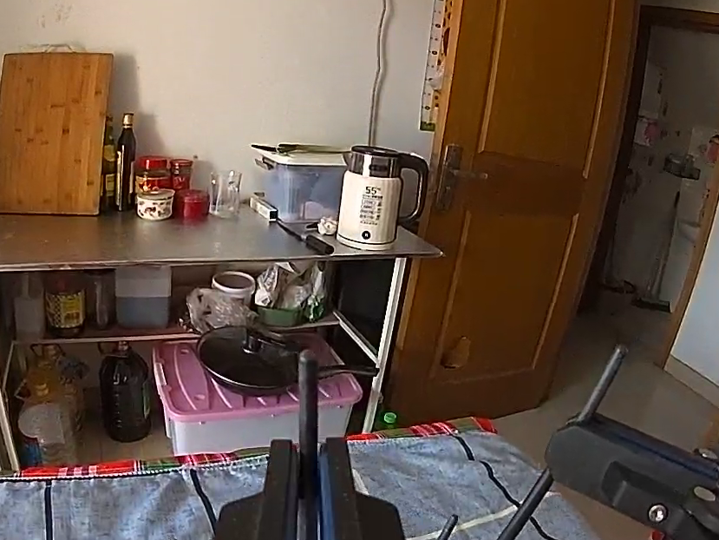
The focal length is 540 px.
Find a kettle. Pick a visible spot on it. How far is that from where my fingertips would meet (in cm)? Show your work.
Where the fingertips would meet: pixel (303, 456), depth ≈ 13.1 cm
Kettle: pixel (372, 183), depth ≈ 121.8 cm
Forward = object depth − fingertip depth = 121.8 − 13.1 = 108.7 cm
Right of the fingertips ≈ 16.0 cm
Down from the fingertips ≈ -34.6 cm
Straight-line distance = √(forward² + right² + down²) = √(108.7² + 16.0² + (-34.6)²) = 115.2 cm
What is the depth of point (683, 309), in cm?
240.7
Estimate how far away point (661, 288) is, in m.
3.45
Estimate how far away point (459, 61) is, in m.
1.25
